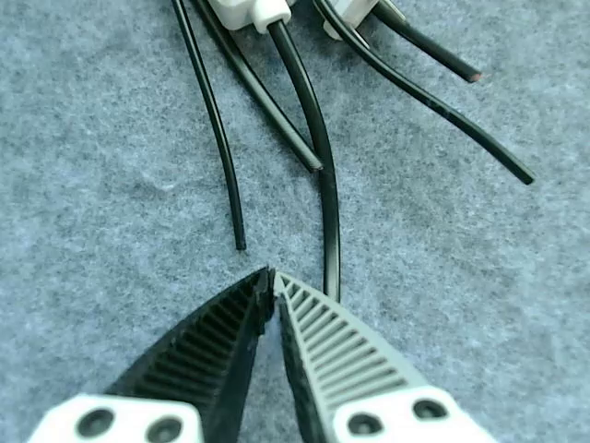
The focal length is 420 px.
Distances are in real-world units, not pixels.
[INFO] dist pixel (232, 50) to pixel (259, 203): 5 cm
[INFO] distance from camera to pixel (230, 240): 13 cm
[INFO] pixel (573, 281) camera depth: 13 cm
